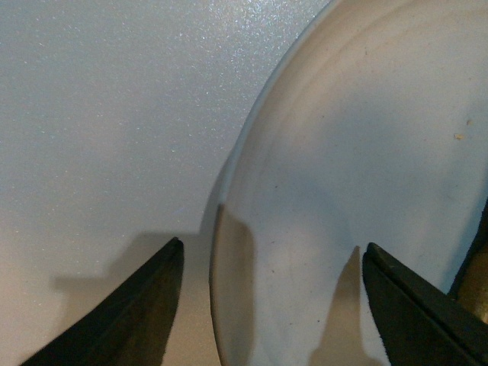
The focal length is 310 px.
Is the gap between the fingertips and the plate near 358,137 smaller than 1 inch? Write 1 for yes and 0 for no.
0
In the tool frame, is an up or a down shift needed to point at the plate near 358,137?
up
